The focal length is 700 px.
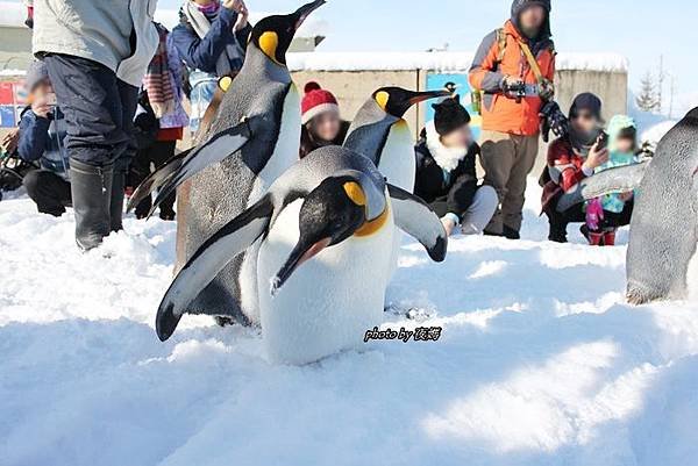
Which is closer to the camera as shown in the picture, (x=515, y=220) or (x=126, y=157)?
(x=126, y=157)

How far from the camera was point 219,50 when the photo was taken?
402cm

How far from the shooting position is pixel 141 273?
257 cm

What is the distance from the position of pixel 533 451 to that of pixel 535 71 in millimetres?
3429

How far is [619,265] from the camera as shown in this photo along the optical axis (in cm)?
283

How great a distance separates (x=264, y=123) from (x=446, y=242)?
61 centimetres

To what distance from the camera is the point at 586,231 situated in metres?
4.50

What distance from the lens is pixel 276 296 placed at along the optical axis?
4.80 feet

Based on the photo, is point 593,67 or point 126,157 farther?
point 593,67

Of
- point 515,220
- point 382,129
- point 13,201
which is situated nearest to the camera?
point 382,129

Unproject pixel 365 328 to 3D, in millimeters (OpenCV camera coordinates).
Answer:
(36, 205, 1510)

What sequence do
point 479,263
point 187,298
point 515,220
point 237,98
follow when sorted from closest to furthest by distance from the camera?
point 187,298, point 237,98, point 479,263, point 515,220

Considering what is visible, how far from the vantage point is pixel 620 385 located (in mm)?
1312

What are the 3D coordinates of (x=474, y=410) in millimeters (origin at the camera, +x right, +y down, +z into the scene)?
(212, 302, 1194)

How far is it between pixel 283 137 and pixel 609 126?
3.22 metres

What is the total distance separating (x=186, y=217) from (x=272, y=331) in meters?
0.75

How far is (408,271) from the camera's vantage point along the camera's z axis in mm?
2814

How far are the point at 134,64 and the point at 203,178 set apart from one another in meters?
1.04

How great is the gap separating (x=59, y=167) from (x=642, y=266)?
3581 millimetres

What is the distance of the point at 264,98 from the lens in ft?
6.66

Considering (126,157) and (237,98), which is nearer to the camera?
(237,98)

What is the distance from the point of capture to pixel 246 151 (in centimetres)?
199

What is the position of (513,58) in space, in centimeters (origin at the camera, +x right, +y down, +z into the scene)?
(97, -103, 416)
